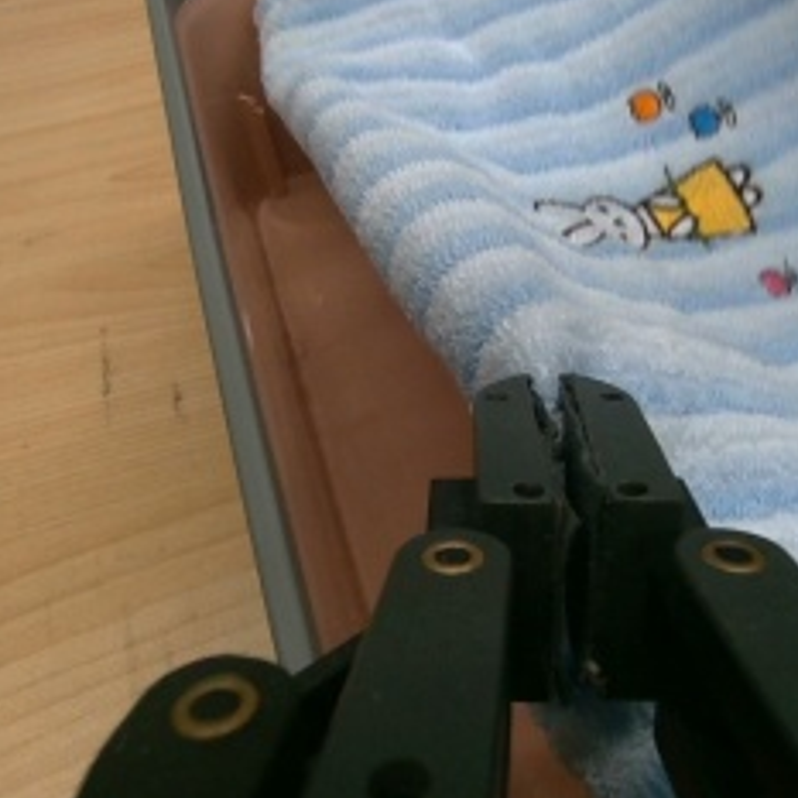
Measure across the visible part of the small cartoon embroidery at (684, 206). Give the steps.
Real span ≈ 5.2 cm
Endpoints: (566, 235), (759, 188)
Span in pixels = √((759 - 566)² + (235 - 188)²) = 199 px
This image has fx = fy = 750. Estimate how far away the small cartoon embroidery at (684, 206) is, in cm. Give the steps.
Distance from the camera = focal length × real span / span in pixels = 750 × 5.2 / 199 = 19.6 cm
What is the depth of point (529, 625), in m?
0.082
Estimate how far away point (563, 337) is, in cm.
13.7
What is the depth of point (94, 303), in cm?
25.5
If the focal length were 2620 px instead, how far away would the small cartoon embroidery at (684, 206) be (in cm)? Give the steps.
Distance from the camera = focal length × real span / span in pixels = 2620 × 5.2 / 199 = 68.5 cm
